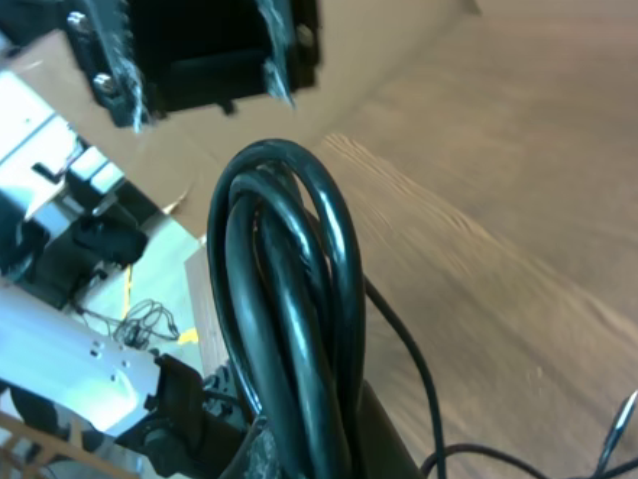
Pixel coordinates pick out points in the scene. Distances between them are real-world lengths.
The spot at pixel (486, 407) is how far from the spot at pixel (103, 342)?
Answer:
around 34.5 centimetres
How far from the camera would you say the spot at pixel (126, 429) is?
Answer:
around 42.7 centimetres
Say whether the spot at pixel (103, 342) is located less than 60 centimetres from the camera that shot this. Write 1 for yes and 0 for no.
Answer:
1
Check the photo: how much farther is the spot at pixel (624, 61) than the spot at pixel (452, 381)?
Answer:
around 14.4 centimetres
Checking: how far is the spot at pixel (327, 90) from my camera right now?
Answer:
around 97.4 centimetres
